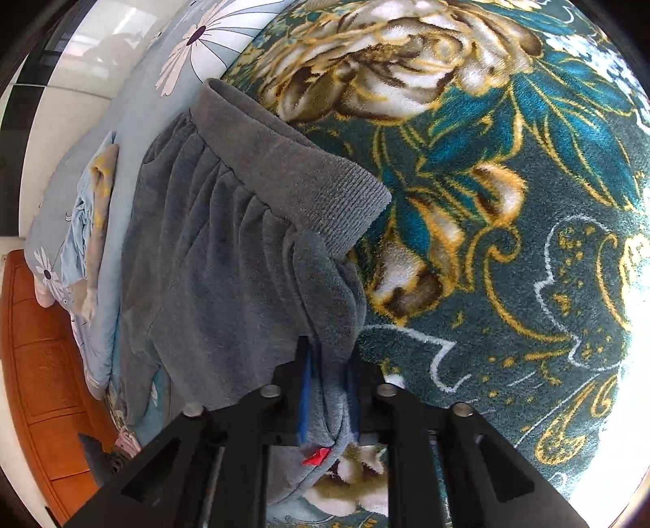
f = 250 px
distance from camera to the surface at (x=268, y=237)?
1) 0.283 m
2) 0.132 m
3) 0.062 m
2) 0.132 m
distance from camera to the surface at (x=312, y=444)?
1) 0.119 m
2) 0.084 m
1) 0.119 m
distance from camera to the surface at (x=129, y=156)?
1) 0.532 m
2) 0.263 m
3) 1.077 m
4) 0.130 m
2) 0.263 m
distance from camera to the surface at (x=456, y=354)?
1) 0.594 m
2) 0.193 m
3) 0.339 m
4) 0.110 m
4) 0.110 m
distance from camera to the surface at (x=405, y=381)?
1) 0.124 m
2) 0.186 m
1) 0.124 m
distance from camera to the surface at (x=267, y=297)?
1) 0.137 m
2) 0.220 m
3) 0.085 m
1) 0.137 m
